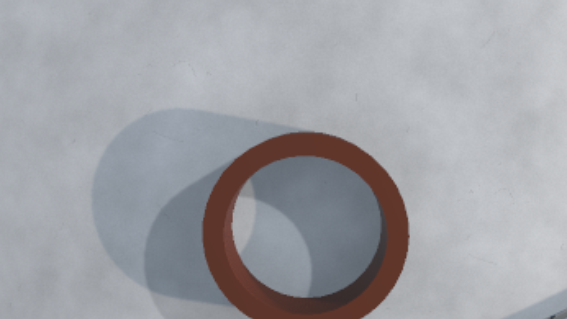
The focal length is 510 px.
is the surface at 185,256 closer than 47 cm to the camera
Answer yes or no.
Answer: Yes
Tell me how far into the scene the surface at 313,80 sits, measured from the camera.
Answer: 25.0 cm
Estimate the camera's range to the surface at 364,25.
Answer: 24.6 cm
Estimate the real-world distance between the surface at 364,25 and the surface at 185,256.
Answer: 14.9 cm
What depth would a depth sensor at the camera report for the surface at 405,184?
Answer: 25.1 cm
